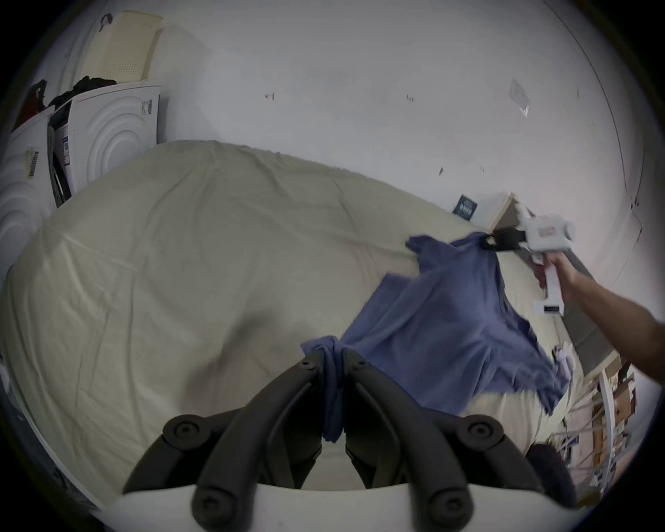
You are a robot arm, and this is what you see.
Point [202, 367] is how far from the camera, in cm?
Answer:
About 14.7 centimetres.
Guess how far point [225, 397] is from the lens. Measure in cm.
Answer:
About 13.7 centimetres.
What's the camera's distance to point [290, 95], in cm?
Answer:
About 67.4 centimetres.
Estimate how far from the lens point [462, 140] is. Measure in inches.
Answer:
About 31.3 inches.
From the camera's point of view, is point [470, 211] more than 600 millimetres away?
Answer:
Yes.
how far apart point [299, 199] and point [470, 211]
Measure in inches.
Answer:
About 47.9 inches.
